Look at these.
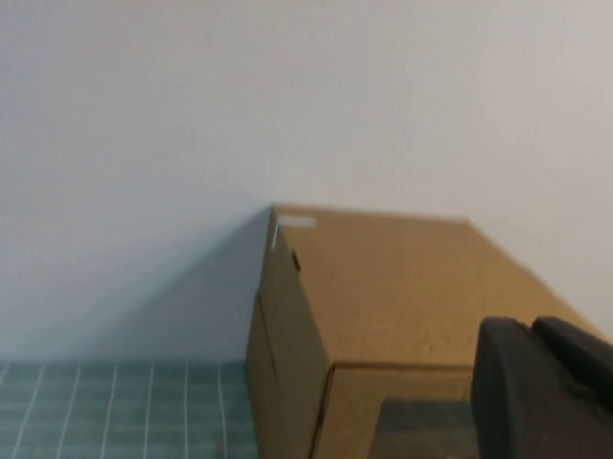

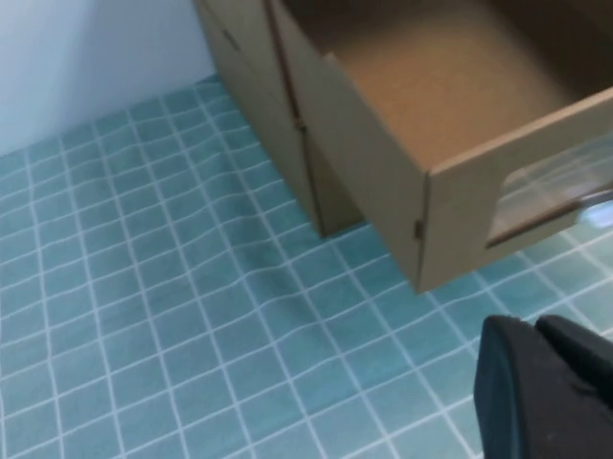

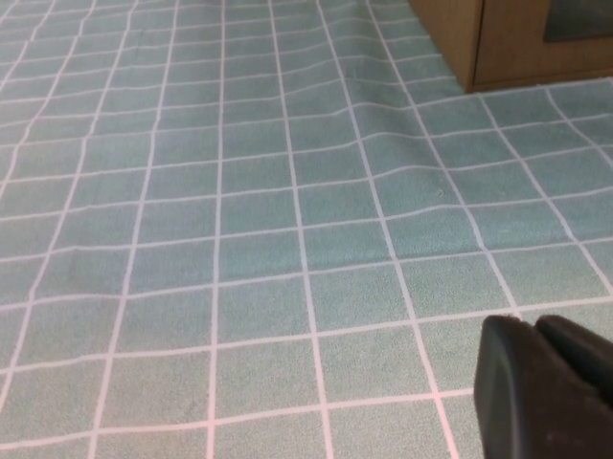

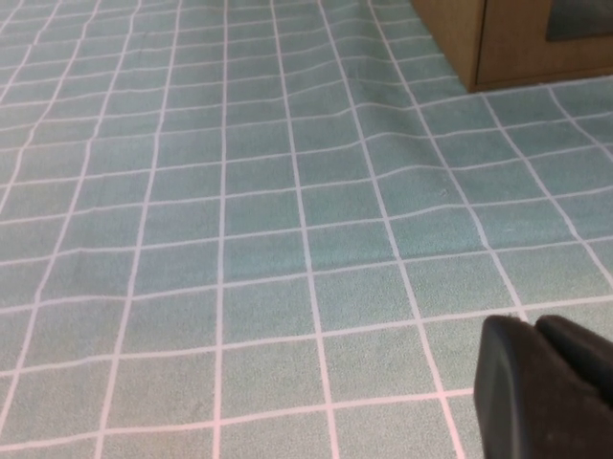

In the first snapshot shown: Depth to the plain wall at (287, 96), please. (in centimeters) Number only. 61.3
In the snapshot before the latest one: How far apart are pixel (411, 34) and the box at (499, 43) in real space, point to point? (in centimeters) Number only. 11.9
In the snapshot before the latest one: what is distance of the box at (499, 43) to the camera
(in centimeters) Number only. 39.6
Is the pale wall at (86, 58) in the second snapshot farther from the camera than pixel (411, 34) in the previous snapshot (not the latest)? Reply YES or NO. YES
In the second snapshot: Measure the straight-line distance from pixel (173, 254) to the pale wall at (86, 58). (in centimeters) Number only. 27.3
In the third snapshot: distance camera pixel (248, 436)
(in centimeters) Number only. 23.5
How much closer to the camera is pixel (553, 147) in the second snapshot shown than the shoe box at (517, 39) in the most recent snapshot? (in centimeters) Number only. 10.6
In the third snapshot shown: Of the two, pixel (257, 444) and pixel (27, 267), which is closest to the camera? pixel (257, 444)
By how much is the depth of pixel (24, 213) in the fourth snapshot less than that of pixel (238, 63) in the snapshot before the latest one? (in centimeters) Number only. 12.8
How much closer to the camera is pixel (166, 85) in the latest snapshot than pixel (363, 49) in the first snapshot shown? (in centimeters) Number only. 13.4
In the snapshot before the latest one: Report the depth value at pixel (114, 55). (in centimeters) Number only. 51.0
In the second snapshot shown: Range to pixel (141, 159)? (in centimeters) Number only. 69.3
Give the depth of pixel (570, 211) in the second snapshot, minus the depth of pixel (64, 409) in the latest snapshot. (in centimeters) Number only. 12.3
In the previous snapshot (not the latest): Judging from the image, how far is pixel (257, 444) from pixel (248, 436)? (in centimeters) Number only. 0.5
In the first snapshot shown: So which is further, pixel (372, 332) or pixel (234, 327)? pixel (234, 327)
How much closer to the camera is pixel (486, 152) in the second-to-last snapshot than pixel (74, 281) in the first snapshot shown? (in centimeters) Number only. 30.5
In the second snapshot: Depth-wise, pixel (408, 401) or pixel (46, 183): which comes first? pixel (408, 401)
